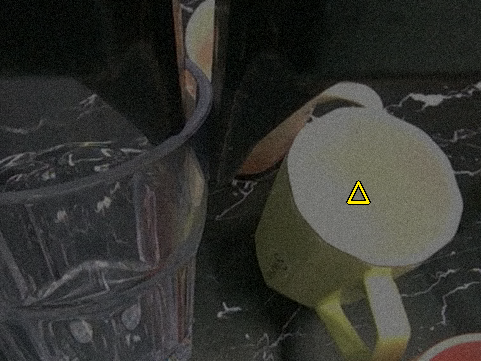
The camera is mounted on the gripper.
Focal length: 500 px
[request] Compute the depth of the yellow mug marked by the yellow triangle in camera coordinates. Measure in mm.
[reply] I'd say 231 mm.
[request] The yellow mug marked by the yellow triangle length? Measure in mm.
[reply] Probably 111 mm.
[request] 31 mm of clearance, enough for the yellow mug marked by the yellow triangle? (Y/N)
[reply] N
